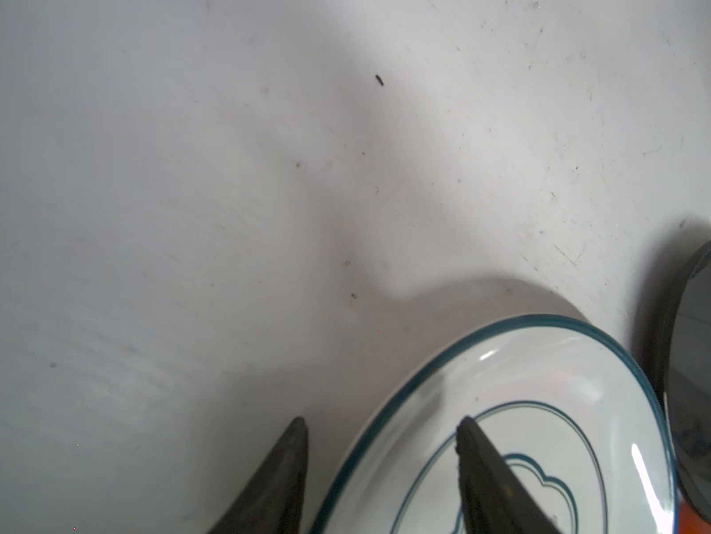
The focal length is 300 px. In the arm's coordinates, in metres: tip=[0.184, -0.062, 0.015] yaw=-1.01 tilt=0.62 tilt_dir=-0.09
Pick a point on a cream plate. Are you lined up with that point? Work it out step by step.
Cream plate: pixel (548, 382)
Spot straight below the gripper: (378, 434)
Offset right in the image ≈ 0.070 m
Offset up in the image ≈ 0.007 m
Image right, in the arm's axes = (cos(yaw), sin(yaw)) = (cos(-1.01), sin(-1.01)) = (0.532, -0.847)
Image up, in the arm's axes = (-sin(yaw), cos(yaw)) = (0.847, 0.532)
Move = offset right × image right + offset up × image up = 0.070 × (0.532, -0.847) + 0.007 × (0.847, 0.532) = (0.043, -0.056) m
New position = tip + move = (0.184, -0.062) + (0.043, -0.056) = (0.227, -0.118) m
Length of the move = √(0.043² + (-0.056)²) = 0.071 m
Lined up (within 0.02 m)? 0.071 ≥ 0.02, so no
